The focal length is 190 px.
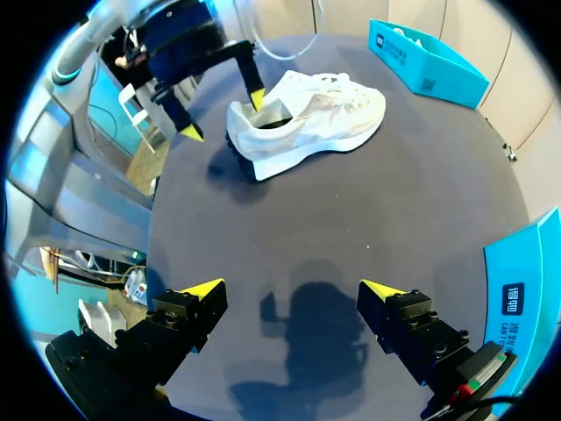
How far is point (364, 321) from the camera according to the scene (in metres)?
0.204

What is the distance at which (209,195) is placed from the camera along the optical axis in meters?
0.298

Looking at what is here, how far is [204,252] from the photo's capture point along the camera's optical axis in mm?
265

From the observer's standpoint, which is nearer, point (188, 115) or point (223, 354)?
point (188, 115)

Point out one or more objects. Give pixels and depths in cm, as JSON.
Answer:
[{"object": "whole white shoe", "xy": [324, 118], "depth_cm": 22.0}]

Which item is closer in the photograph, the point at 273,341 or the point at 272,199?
the point at 273,341

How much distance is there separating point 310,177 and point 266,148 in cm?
8.5

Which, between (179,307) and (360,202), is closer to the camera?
(179,307)

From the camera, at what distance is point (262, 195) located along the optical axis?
28.3 cm

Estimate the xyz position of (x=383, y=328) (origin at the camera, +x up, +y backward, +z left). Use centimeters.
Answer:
(-6.2, -7.9, -5.0)

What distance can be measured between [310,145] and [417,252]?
8.77 inches

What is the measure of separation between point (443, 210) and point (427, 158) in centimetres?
10.4

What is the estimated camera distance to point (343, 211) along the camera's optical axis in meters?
0.257

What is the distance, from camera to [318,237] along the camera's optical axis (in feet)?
0.821

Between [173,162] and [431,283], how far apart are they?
0.545 meters

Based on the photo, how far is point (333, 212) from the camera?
25.9 centimetres

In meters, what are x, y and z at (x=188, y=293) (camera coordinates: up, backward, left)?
(-0.040, -0.078, 0.053)

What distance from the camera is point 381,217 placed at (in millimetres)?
246
